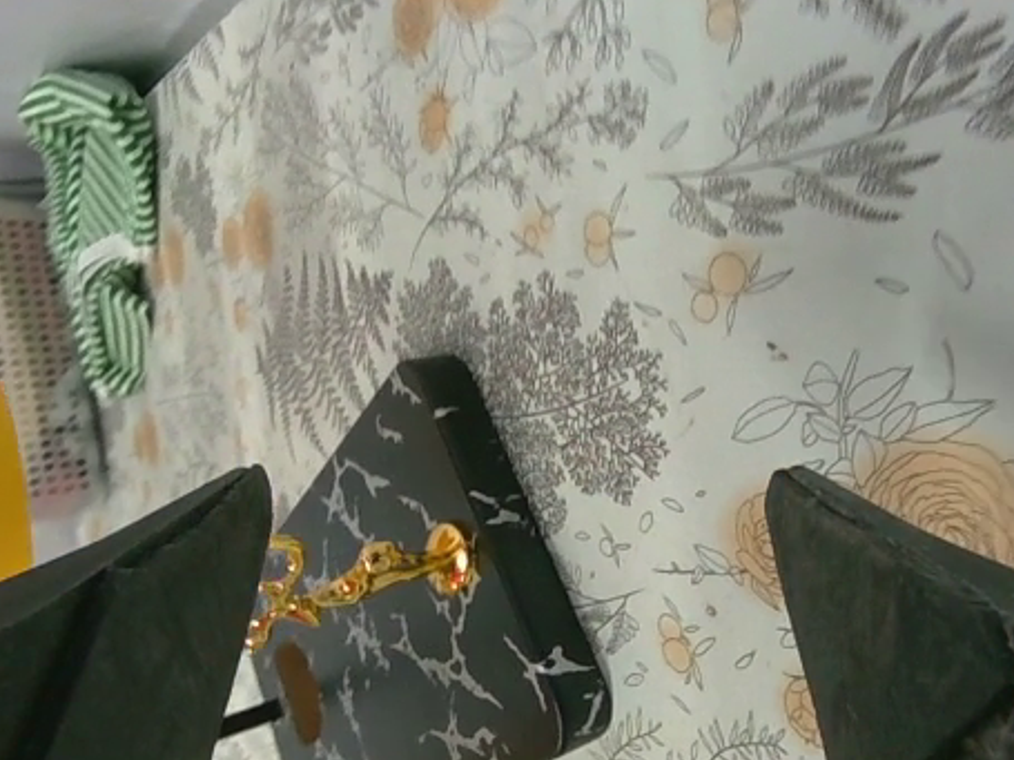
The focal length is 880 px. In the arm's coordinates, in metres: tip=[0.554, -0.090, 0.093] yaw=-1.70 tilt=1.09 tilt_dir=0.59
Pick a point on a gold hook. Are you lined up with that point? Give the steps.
Gold hook: pixel (386, 564)
Where the gripper would land if it went straight down: (805, 422)
Error right in the picture ≈ -0.118 m
Error up in the picture ≈ -0.059 m
Picture right, in the arm's axes = (cos(yaw), sin(yaw)) = (cos(-1.70), sin(-1.70)) = (-0.129, -0.992)
Picture up, in the arm's axes = (-sin(yaw), cos(yaw)) = (0.992, -0.129)
Move = error right × picture right + error up × picture up = -0.118 × (-0.129, -0.992) + (-0.059) × (0.992, -0.129) = (-0.043, 0.125) m
Target = tip + move = (0.554, -0.090) + (-0.043, 0.125) = (0.511, 0.035) m
Length of the move = √((-0.043)² + 0.125²) = 0.132 m
Lined up (within 0.02 m)? 0.132 ≥ 0.02, so no
